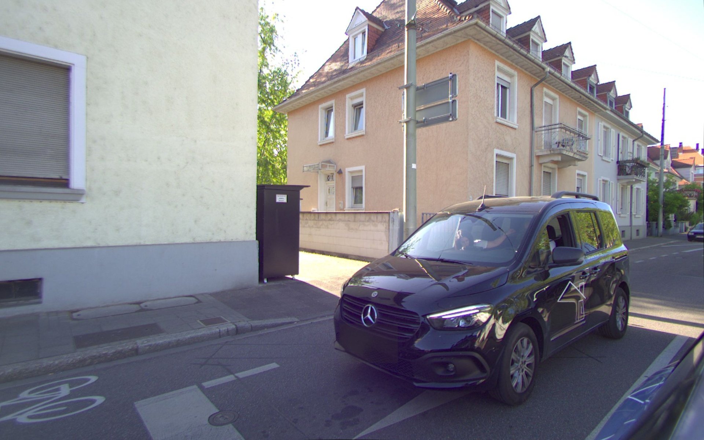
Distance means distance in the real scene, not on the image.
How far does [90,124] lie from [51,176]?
0.93 metres

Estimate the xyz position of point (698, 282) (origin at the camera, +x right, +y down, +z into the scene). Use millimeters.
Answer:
(8461, 1538, 8778)

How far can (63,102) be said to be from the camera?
5400mm

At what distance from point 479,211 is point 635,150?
2860cm

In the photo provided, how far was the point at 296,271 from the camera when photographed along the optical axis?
8.74m

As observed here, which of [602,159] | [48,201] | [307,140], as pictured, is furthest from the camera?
[602,159]

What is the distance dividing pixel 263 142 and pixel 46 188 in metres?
25.6

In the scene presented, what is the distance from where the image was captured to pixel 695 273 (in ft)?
33.5

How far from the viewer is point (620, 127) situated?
23.2 meters

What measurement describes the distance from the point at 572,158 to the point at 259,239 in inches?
610

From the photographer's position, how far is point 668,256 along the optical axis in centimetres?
1487

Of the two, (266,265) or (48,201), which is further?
(266,265)

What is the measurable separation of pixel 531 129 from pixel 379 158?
20.8 ft

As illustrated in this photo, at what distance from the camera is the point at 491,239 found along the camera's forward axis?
16.2 ft

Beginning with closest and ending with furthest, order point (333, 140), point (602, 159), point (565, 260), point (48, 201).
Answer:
point (565, 260) < point (48, 201) < point (333, 140) < point (602, 159)

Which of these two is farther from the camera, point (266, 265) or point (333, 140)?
point (333, 140)

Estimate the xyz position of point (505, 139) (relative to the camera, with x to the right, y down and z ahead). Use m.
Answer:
(5.94, -2.75, 13.65)

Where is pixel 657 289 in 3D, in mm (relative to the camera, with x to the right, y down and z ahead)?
(6719, 1528, 7880)

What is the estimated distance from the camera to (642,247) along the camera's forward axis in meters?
18.9

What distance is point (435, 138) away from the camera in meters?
13.1

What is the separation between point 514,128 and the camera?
14115mm

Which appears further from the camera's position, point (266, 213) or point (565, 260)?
point (266, 213)

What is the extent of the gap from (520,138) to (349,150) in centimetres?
709
